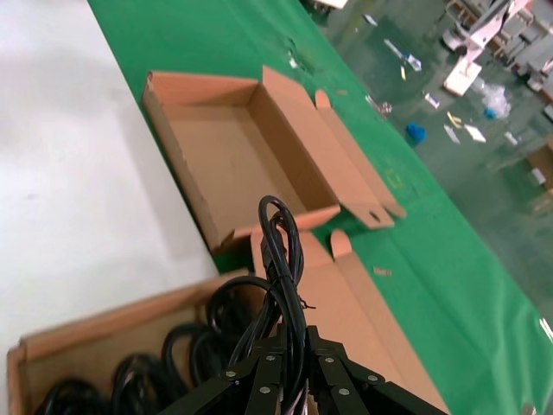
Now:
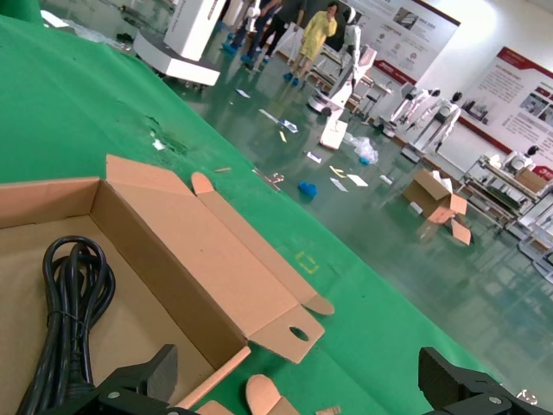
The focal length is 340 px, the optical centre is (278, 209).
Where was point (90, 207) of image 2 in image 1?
[248, 101]
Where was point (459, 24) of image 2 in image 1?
out of view
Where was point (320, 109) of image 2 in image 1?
[454, 46]
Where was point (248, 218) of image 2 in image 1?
[353, 134]
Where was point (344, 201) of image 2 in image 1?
[454, 154]
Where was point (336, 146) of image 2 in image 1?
[461, 92]
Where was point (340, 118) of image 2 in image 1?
[475, 60]
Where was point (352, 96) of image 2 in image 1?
[500, 34]
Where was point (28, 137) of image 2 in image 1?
[211, 45]
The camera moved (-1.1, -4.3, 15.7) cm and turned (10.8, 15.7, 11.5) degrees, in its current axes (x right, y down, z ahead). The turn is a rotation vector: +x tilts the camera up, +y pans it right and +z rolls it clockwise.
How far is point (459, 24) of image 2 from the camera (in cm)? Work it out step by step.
In image 1: out of view, so can't triangulate
Depth by eye ≈ 644.8 cm
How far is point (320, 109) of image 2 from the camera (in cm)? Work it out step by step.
In image 1: (454, 46)
Lens distortion: small
Without the rotation = (454, 46) rotated by (-10.8, -15.7, -11.5) degrees = (317, 110)
Disparity in x = 317 - 320 = -3 px, too small to triangulate
Depth by eye ≈ 548.9 cm
